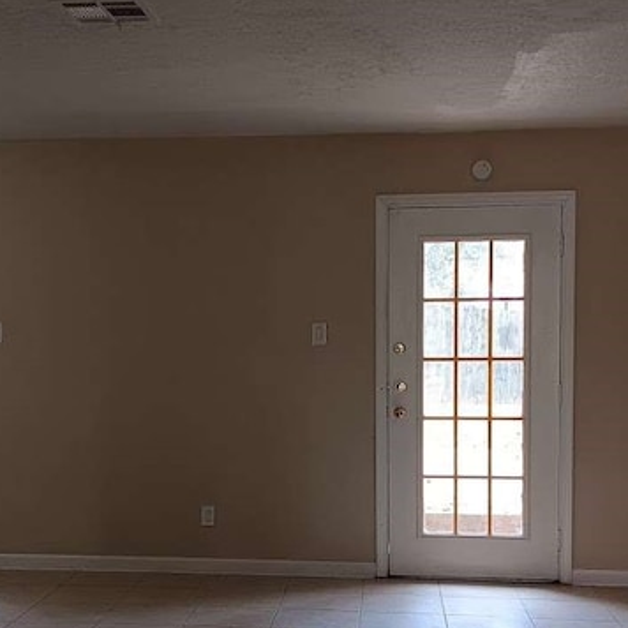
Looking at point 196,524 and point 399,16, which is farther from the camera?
point 196,524

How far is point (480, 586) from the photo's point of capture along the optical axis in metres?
5.65

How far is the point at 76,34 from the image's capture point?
376 cm

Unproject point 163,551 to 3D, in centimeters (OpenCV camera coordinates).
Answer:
(-80, 126, 589)

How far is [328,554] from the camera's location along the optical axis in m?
5.82

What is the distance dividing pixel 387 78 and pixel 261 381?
194 cm

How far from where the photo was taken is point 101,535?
5903mm

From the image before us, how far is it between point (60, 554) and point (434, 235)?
102 inches

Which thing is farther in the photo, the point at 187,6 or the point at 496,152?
the point at 496,152

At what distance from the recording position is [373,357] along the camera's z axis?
5.82m

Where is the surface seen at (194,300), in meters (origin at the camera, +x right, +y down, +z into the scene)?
(-0.62, -0.07, 5.90)

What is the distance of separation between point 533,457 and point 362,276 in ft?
4.14

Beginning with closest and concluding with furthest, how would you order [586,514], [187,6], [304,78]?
[187,6] → [304,78] → [586,514]

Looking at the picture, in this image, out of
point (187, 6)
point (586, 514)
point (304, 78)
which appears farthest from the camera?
point (586, 514)

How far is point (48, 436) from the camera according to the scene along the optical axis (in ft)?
19.5

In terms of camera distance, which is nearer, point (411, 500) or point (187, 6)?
point (187, 6)

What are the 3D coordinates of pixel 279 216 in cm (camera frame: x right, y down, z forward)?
(-18, -50, 587)

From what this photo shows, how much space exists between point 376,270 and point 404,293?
0.19 meters

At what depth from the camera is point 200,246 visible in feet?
19.3

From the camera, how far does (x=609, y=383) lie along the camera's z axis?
5.73 metres

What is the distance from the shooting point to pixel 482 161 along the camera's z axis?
19.0ft

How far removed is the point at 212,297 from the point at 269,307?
0.30 meters

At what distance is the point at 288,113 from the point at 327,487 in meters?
1.91
